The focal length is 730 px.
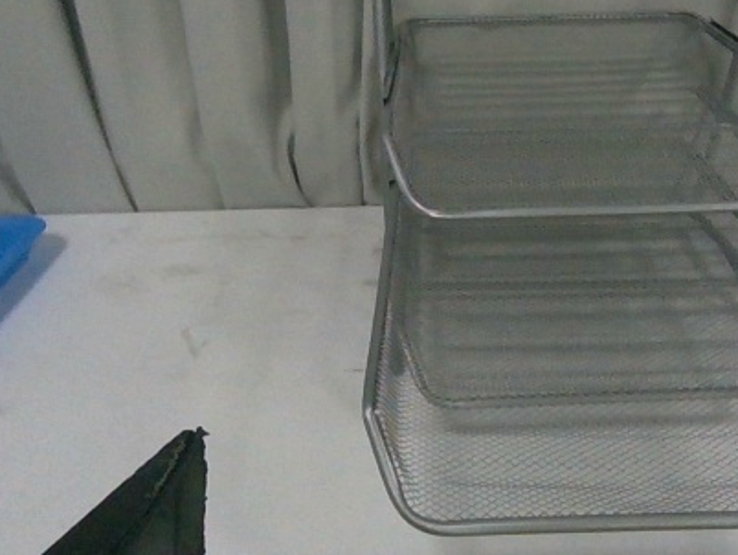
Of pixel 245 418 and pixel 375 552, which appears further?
pixel 245 418

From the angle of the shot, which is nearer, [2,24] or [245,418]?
[245,418]

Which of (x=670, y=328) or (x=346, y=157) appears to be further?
(x=346, y=157)

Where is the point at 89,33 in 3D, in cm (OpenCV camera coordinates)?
(-24.0, -20.9, 64.0)

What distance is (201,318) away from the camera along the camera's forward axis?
1.949ft

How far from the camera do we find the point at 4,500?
1.487 ft

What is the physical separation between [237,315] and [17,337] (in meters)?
0.174

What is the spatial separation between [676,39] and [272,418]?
1.635ft

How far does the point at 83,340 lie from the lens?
58.3 centimetres

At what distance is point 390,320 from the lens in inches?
14.64

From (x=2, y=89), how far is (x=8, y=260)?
0.165 m

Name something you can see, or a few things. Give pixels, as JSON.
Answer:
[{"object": "rack", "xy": [597, 243]}]

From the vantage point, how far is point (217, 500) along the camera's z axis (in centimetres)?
43.6

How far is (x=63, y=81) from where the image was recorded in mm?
670

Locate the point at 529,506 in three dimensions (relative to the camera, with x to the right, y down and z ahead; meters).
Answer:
(0.066, 0.094, 0.296)

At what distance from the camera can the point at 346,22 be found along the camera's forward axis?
0.620 meters

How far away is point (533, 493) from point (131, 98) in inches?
20.94

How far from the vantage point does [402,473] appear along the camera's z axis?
1.044ft
